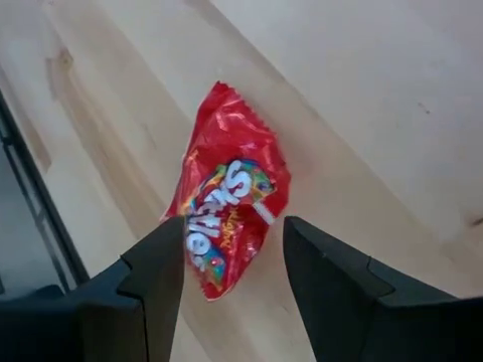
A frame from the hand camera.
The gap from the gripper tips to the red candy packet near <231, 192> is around 0.02 metres.
